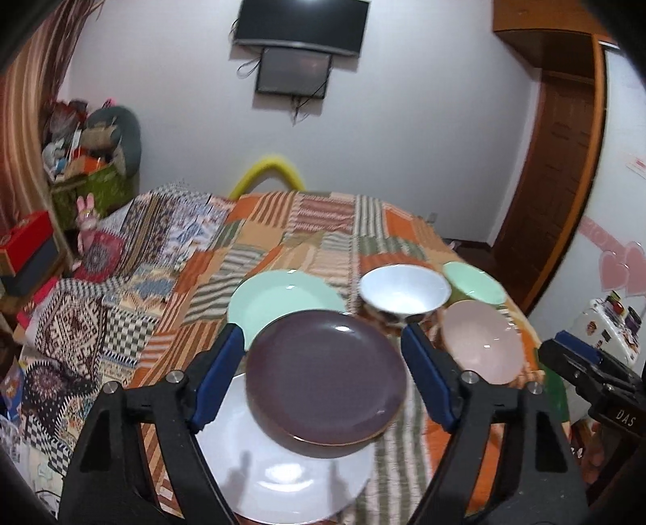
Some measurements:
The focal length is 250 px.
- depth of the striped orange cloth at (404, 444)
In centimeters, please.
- Around 21.6 cm.
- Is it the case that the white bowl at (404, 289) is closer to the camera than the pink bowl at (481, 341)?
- No.
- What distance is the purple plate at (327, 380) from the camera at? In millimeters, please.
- Around 266 mm.
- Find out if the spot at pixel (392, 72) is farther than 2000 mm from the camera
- No.
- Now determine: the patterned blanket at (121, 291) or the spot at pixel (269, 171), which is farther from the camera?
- The spot at pixel (269, 171).
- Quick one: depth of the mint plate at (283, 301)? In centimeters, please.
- Around 39.4 cm.
